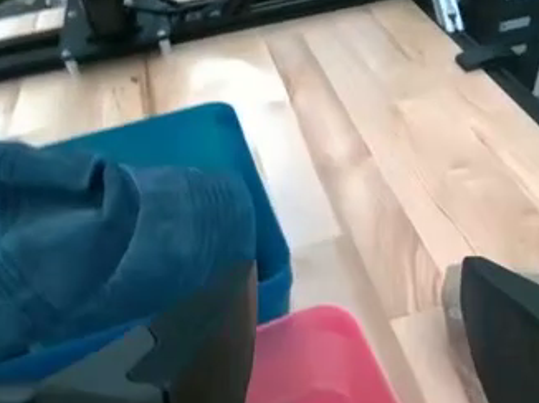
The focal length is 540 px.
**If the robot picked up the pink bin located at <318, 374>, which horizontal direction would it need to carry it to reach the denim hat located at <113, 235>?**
left

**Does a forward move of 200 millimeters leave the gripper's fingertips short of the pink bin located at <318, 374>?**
nope

